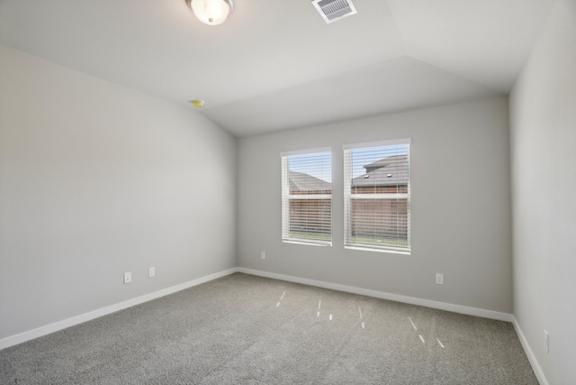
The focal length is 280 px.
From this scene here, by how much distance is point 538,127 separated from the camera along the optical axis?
77.0 inches

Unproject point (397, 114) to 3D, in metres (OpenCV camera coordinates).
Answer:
(1.37, -0.98, 3.50)

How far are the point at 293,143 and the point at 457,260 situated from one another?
266 cm

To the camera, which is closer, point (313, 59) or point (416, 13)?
point (416, 13)

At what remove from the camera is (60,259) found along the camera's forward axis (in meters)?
2.73

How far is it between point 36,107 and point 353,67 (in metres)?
3.03

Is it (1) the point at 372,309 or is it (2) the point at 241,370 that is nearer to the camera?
(2) the point at 241,370

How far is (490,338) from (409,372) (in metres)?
1.04

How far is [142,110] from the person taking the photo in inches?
137

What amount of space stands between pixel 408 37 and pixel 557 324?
2196 mm

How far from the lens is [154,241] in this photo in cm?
359

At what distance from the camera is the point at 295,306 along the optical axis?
130 inches

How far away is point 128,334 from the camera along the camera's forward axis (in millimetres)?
2607

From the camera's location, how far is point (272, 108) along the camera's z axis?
12.6 ft

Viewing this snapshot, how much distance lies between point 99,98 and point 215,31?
5.58 ft

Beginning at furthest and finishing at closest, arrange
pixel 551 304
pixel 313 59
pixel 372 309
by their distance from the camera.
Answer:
pixel 372 309, pixel 313 59, pixel 551 304

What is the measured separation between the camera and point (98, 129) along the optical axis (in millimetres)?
3045

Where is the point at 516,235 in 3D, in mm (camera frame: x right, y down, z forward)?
(2175, 412, 2662)

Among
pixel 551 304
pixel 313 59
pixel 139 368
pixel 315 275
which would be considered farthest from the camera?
pixel 315 275

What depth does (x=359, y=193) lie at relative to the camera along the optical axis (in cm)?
382

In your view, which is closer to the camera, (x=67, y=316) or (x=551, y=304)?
(x=551, y=304)

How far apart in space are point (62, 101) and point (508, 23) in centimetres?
379

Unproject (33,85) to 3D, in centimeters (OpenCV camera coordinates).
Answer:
(-235, -99, 258)
